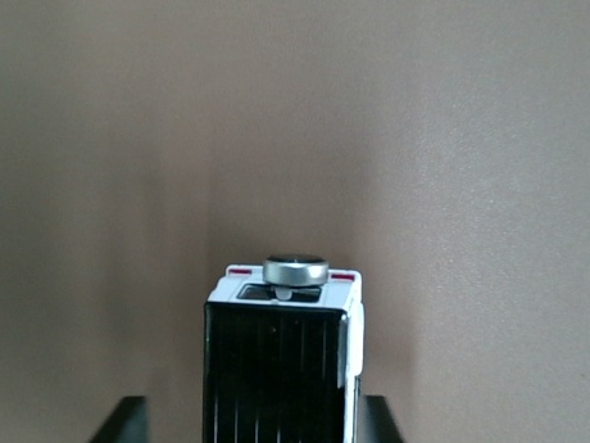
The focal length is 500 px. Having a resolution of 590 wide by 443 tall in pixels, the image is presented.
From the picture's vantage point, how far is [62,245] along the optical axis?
20.0 centimetres

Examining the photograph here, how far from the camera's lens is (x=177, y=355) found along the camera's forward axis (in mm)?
196

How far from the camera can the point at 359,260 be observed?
186 millimetres

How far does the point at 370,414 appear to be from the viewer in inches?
5.58

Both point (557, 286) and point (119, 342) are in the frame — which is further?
point (119, 342)

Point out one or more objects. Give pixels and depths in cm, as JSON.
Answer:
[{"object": "black roof", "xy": [277, 408], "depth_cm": 14.0}, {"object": "round silver knob", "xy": [294, 271], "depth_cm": 15.1}]

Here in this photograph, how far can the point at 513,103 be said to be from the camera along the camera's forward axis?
7.00 inches

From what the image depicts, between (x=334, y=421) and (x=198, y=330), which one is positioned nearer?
(x=334, y=421)

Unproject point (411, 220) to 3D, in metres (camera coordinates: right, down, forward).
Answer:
(0.043, 0.000, 0.184)

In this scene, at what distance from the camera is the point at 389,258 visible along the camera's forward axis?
185 mm

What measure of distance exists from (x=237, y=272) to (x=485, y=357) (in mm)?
96

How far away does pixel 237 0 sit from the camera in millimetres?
188

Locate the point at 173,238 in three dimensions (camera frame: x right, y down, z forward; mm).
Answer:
(-48, 7, 195)

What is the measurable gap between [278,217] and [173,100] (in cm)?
6.1

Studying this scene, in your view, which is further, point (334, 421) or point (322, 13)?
point (322, 13)

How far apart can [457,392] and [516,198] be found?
74mm

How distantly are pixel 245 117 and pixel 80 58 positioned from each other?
0.07 m

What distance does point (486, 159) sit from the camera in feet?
0.59
